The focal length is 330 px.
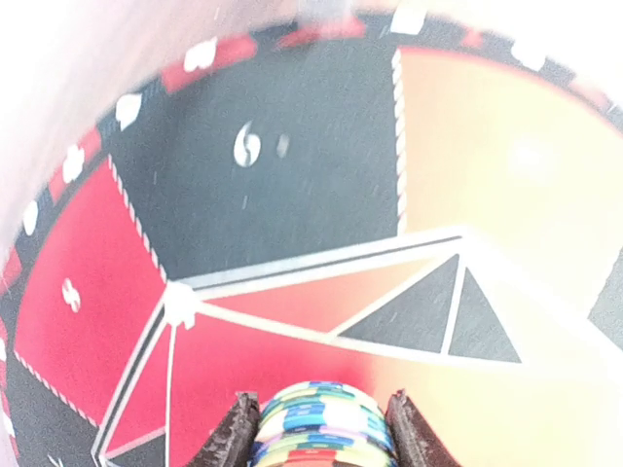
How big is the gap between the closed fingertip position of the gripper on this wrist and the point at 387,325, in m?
0.038

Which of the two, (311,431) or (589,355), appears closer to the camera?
(311,431)

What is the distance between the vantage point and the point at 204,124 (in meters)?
0.123

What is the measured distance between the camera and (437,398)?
10.9 centimetres

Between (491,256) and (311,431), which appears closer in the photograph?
(311,431)

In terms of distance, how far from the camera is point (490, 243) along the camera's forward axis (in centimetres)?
11.0

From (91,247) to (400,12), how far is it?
6.98 inches

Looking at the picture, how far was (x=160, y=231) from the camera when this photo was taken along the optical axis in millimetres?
122

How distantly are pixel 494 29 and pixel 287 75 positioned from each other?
0.102m

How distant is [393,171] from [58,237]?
6.28 inches

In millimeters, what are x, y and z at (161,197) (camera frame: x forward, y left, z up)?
(123, 66, 19)

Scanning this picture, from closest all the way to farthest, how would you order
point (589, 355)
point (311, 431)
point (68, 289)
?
point (311, 431), point (589, 355), point (68, 289)

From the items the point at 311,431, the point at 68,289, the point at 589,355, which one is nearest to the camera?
the point at 311,431

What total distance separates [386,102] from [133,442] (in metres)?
0.188

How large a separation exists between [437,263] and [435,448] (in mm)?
66

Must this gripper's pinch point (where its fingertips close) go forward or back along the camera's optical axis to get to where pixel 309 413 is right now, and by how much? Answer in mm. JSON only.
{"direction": "back", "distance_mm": 22}

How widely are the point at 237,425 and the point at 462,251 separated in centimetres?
9.3

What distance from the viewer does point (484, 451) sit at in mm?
105

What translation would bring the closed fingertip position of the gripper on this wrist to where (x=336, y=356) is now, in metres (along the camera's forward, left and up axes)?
(0.020, -0.005, 0.012)

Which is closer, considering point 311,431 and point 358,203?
point 311,431

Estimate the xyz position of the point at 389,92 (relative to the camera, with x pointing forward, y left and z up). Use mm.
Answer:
(117, -27, 59)

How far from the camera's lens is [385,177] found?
0.378 ft

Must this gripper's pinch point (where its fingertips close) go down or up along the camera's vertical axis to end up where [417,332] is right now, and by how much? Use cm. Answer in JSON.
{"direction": "up", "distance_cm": 2.1}

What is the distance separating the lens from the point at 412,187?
114 mm

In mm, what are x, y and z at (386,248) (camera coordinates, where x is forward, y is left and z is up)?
(114, -23, -2)

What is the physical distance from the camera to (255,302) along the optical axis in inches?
4.60

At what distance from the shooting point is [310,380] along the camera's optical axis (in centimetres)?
11.3
